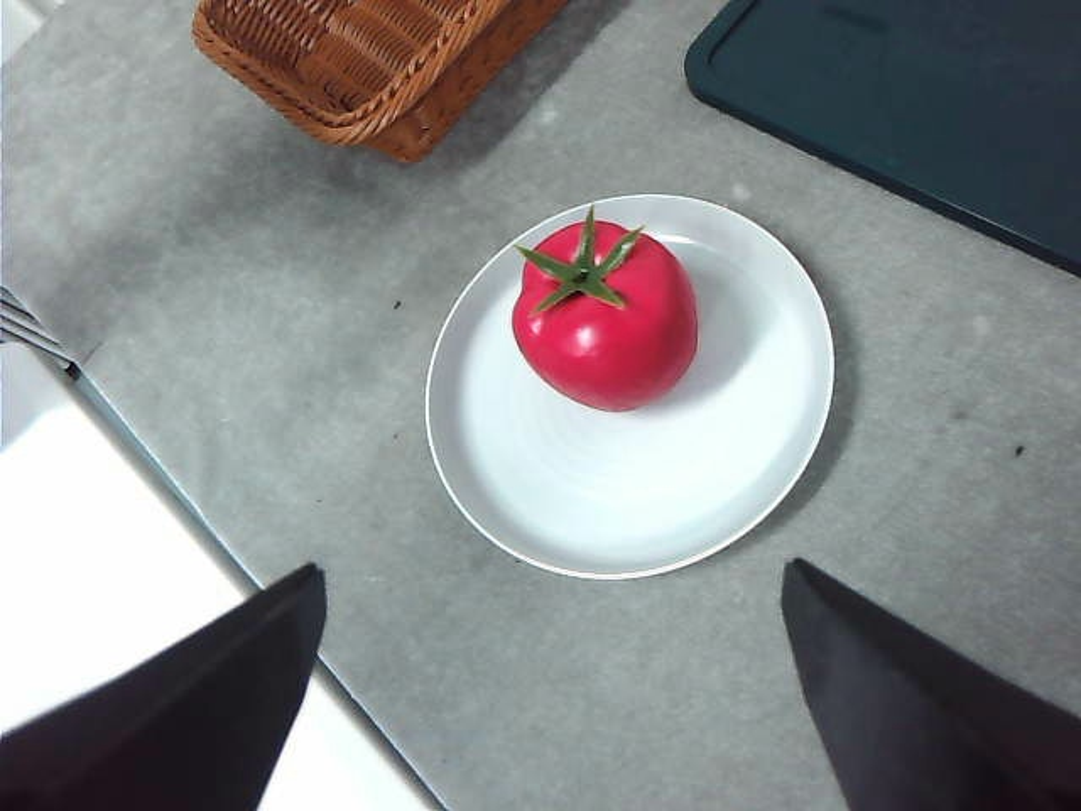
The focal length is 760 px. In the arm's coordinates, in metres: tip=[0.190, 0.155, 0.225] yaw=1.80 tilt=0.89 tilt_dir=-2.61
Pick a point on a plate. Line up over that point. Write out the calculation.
Plate: pixel (676, 490)
Spot straight below the gripper: (731, 702)
Offset right in the picture ≈ -0.014 m
Offset up in the picture ≈ 0.084 m
Picture right, in the arm's axes = (cos(yaw), sin(yaw)) = (cos(1.80), sin(1.80)) = (-0.227, 0.974)
Picture up, in the arm's axes = (-sin(yaw), cos(yaw)) = (-0.974, -0.227)
Move = offset right × picture right + offset up × picture up = -0.014 × (-0.227, 0.974) + 0.084 × (-0.974, -0.227) = (-0.079, -0.033) m
Target = tip + move = (0.190, 0.155) + (-0.079, -0.033) = (0.111, 0.122) m
Length of the move = √((-0.079)² + (-0.033)²) = 0.086 m
Lined up already (within 0.02 m)? 0.086 ≥ 0.02, so no
